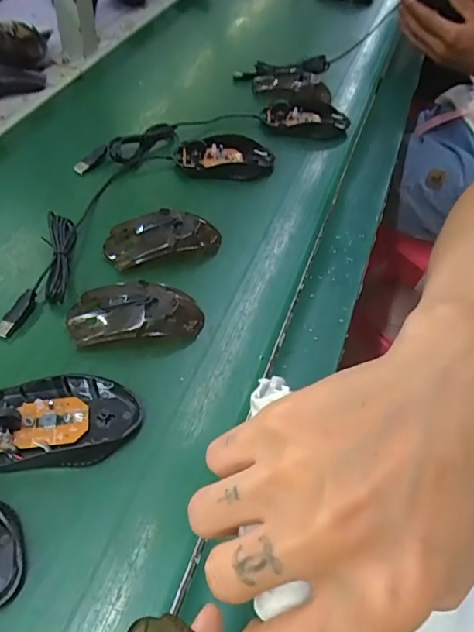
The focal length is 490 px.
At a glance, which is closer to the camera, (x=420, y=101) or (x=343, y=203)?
(x=343, y=203)

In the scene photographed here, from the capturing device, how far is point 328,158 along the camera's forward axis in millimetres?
597

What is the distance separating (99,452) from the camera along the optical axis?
13.63 inches

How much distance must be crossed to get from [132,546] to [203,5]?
3.349ft

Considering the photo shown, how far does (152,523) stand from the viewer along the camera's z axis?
0.323m

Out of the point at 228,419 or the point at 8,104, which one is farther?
the point at 8,104

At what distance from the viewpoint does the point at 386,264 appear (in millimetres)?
1447

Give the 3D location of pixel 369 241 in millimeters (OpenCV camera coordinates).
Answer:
(138, -78, 514)

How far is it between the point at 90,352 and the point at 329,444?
0.918ft

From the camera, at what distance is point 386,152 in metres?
0.624

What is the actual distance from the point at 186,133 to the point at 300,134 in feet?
0.470

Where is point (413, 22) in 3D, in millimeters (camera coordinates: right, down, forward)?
(251, -417, 700)

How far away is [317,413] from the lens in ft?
0.555

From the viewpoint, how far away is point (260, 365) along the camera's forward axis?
40.9cm

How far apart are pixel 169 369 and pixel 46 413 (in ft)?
0.315

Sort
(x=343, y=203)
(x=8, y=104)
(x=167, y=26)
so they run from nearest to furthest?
1. (x=343, y=203)
2. (x=8, y=104)
3. (x=167, y=26)

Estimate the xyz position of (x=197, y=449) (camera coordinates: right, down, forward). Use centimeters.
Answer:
(-2.9, 9.6, 35.6)

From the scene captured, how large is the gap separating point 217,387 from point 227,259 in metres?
0.142

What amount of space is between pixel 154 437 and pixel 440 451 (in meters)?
0.244

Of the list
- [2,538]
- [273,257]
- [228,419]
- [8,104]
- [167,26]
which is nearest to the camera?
[2,538]

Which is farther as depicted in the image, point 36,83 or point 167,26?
point 167,26

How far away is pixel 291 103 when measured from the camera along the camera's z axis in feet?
2.067

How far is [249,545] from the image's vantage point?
0.161 m
